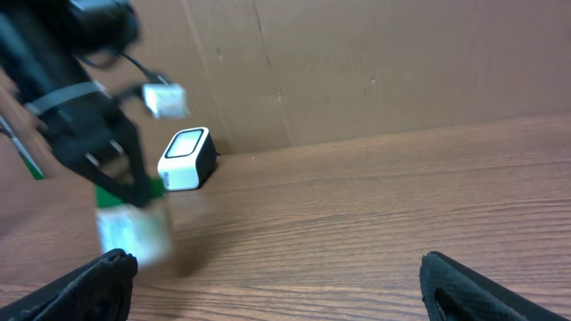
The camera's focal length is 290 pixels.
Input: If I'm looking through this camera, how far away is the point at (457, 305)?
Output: 77 mm
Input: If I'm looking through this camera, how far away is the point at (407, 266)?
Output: 302 mm
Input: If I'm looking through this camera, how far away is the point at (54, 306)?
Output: 61 mm
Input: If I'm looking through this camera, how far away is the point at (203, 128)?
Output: 623 mm
